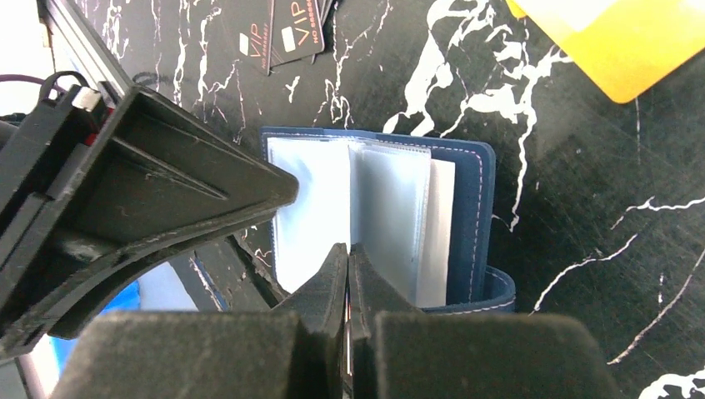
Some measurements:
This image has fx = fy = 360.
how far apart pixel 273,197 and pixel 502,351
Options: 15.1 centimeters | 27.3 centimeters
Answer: 15.1 centimeters
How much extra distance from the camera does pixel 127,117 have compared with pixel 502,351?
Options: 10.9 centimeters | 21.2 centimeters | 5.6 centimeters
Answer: 10.9 centimeters
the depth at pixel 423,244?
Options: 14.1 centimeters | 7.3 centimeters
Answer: 14.1 centimeters
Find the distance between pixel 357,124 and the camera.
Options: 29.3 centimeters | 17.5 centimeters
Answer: 17.5 centimeters
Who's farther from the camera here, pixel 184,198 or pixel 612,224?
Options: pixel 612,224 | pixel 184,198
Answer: pixel 184,198
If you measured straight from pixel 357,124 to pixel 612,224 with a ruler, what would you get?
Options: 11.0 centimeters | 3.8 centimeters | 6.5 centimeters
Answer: 11.0 centimeters
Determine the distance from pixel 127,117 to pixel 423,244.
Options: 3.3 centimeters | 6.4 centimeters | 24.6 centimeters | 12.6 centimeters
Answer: 12.6 centimeters
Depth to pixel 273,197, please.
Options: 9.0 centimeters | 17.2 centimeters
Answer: 17.2 centimeters
